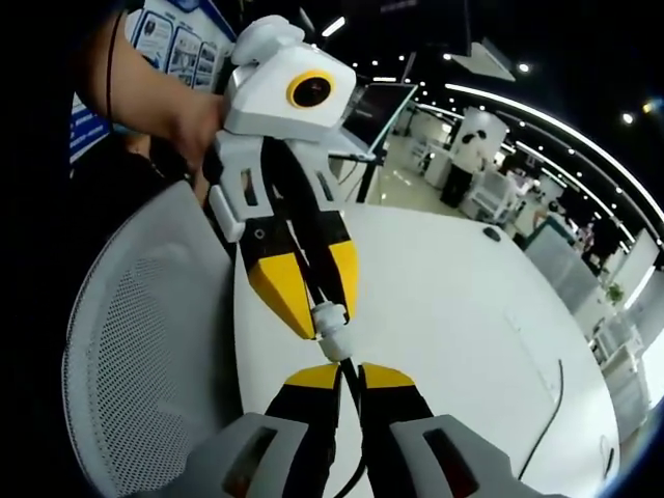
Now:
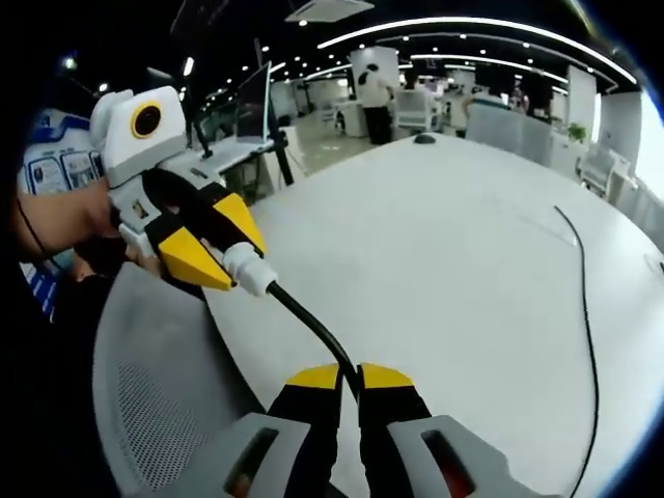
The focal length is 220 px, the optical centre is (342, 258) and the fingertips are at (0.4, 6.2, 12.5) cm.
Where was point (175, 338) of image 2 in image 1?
[191, 287]
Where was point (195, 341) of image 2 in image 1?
[207, 299]
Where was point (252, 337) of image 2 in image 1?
[258, 342]
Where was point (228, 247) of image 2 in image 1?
[325, 302]
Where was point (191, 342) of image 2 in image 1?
[202, 296]
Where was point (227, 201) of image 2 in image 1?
[343, 247]
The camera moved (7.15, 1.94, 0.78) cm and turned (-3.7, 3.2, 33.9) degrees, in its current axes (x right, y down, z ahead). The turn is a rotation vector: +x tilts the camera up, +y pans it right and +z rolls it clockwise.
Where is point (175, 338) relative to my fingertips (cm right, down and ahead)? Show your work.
Same point in image 1: (191, 287)
Lens distortion: too large to triangulate
Depth by eye ≈ 22.7 cm
Right of the camera ≈ -23.4 cm
Down from the camera ≈ 11.3 cm
Offset = (right, down, depth) - fingertips = (-23.4, 11.3, 22.7) - (0.4, 6.2, 12.5) = (-23.8, 5.1, 10.2) cm
Between the fingers? no
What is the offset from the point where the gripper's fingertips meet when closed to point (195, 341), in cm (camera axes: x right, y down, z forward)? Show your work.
Same point in image 1: (207, 299)
Lens distortion: too large to triangulate
Depth by eye ≈ 25.5 cm
Right of the camera ≈ -21.8 cm
Down from the camera ≈ 12.4 cm
Offset = (right, down, depth) - fingertips = (-21.8, 12.4, 25.5) - (0.4, 6.2, 12.5) = (-22.2, 6.2, 13.0) cm
Between the fingers? no
